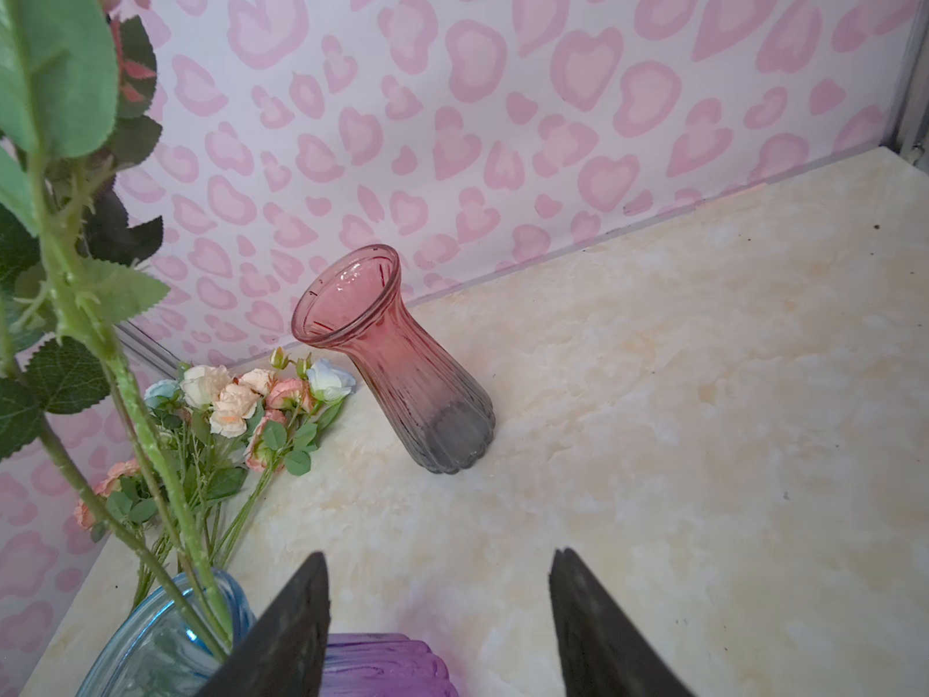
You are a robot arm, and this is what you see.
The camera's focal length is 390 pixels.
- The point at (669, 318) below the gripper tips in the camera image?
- No.
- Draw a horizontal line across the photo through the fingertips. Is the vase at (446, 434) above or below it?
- The vase at (446, 434) appears above the fingertips in the photo.
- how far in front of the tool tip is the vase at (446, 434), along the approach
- Moving straight along its axis, the tool tip reaches the level of the vase at (446, 434) after 23.5 cm.
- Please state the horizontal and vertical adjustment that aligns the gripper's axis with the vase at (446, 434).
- In the gripper's own frame, pointing the fingers straight at the vase at (446, 434) calls for a shift of 1.2 cm right and 14.6 cm down.
